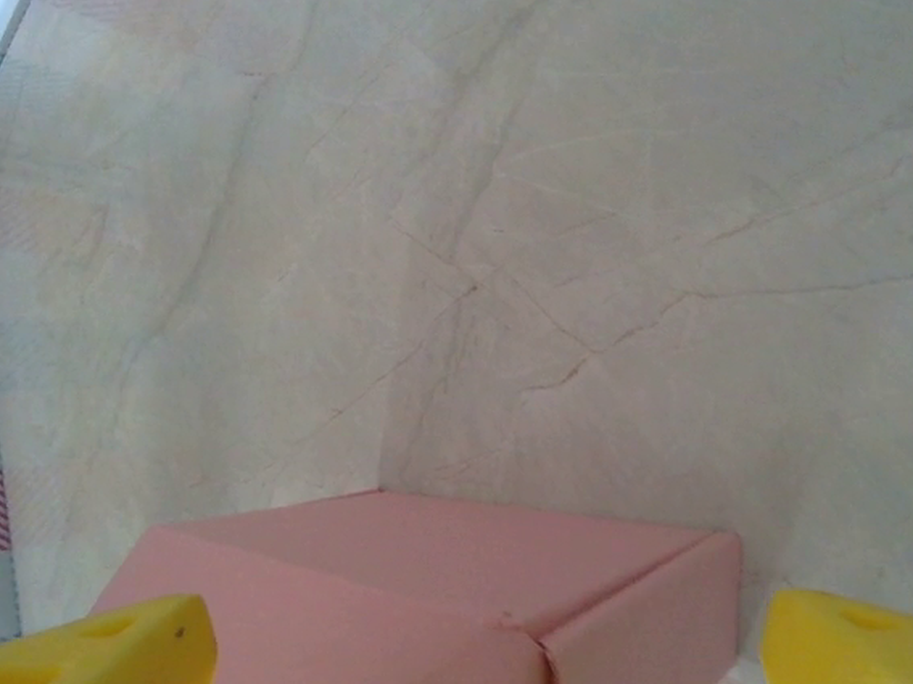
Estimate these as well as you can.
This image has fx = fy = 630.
hmm, the paper box at (403, 633)... left of my hand or right?
Left.
Is the paper box at (403, 633) still farther away than 1 cm along the line the tool tip is pointing? Return a boolean.
True
